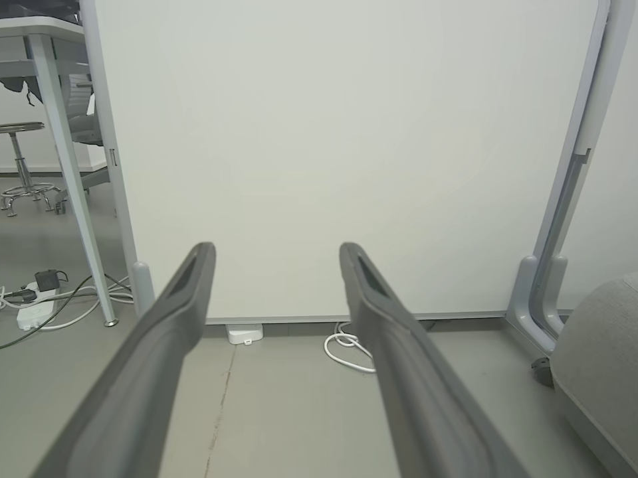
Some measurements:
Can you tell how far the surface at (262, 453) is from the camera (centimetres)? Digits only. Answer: 61.2
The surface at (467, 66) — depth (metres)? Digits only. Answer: 0.661
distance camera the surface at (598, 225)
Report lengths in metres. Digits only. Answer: 0.848
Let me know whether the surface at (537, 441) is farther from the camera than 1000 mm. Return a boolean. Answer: false
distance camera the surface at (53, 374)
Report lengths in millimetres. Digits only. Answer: 733
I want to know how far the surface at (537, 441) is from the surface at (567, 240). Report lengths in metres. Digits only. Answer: 0.480
